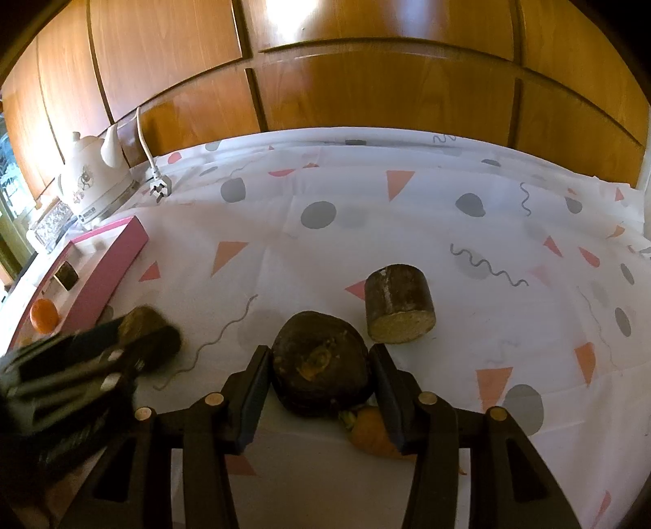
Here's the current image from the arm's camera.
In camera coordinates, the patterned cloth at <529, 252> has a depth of 15.1 centimeters.
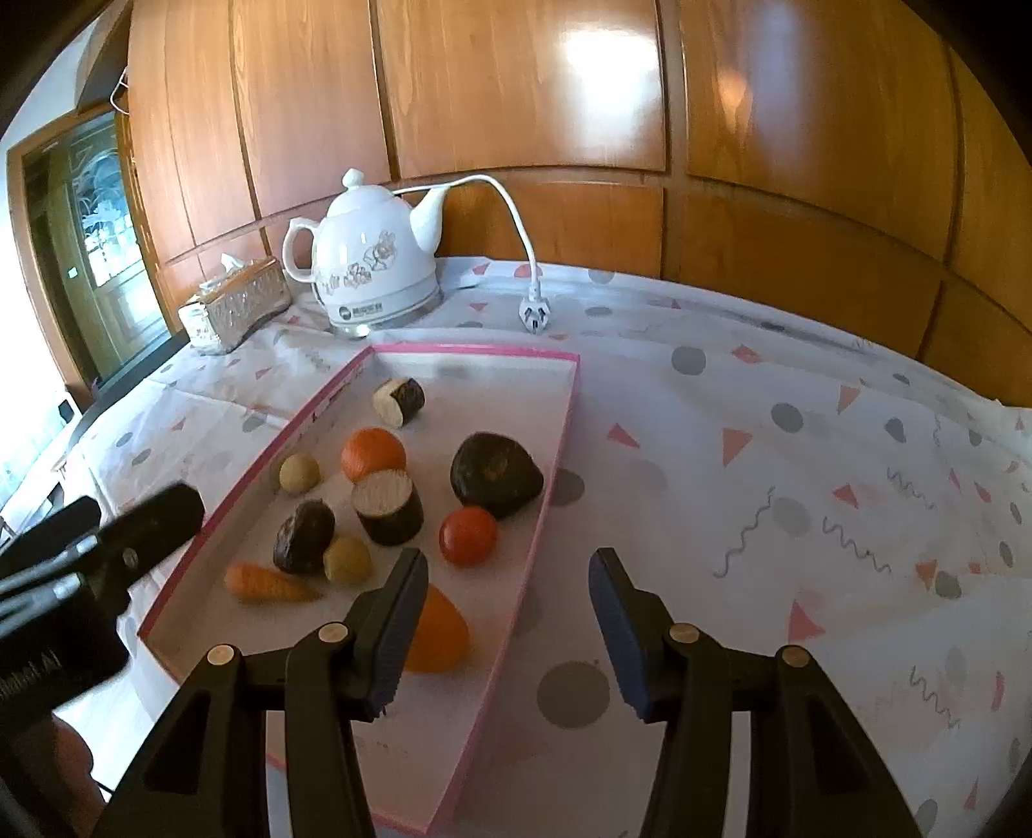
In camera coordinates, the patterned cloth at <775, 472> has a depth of 23.0 centimeters.
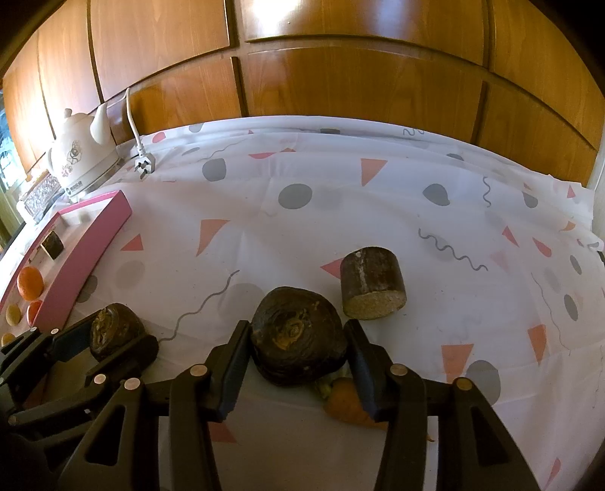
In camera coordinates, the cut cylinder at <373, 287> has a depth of 10.4 centimeters.
